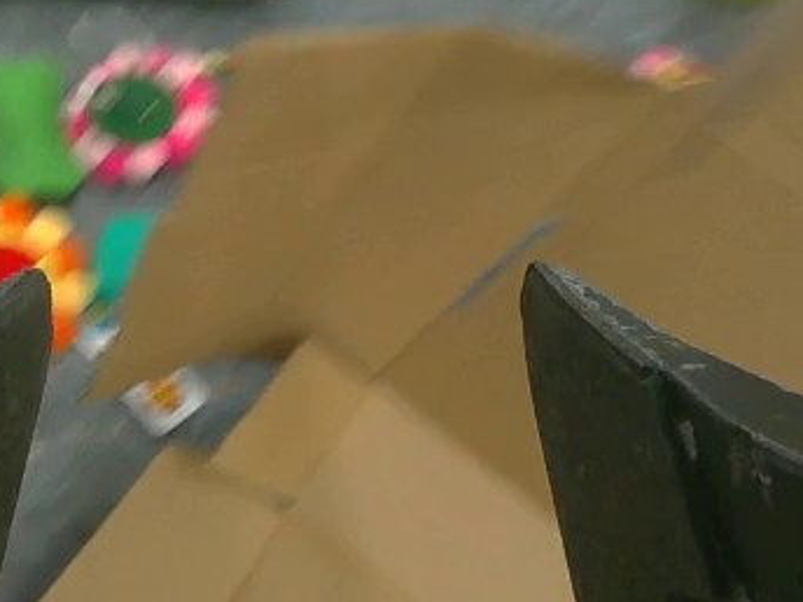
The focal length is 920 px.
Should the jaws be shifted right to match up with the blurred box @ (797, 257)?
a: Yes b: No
a
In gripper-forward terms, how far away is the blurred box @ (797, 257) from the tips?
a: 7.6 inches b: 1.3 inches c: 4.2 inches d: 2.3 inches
d
